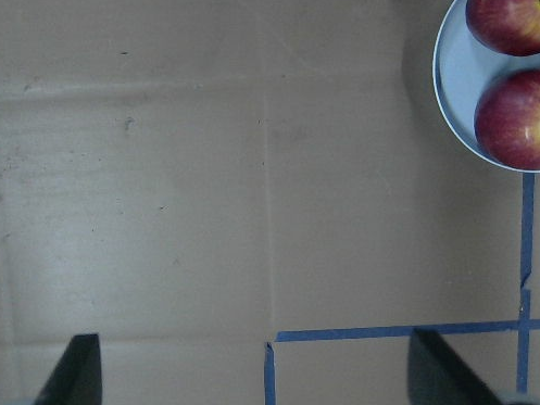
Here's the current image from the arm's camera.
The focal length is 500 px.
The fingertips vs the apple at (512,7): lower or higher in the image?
Lower
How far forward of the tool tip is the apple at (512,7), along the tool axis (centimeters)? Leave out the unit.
22.1
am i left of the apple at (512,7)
Yes
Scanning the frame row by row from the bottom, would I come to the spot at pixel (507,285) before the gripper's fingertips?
No
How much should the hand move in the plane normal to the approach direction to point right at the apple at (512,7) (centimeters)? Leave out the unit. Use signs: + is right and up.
20.1, 14.9
